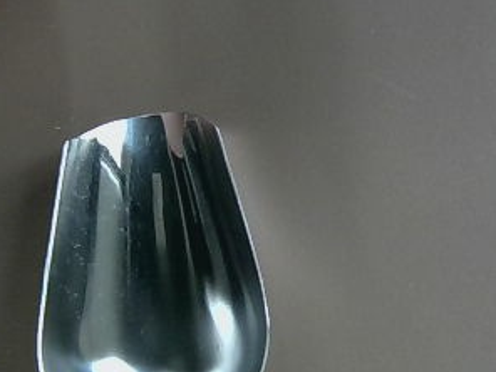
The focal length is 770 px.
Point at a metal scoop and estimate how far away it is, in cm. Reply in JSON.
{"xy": [155, 310], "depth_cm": 33.8}
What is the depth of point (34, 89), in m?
0.361
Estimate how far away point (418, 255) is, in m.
0.345
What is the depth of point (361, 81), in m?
0.346
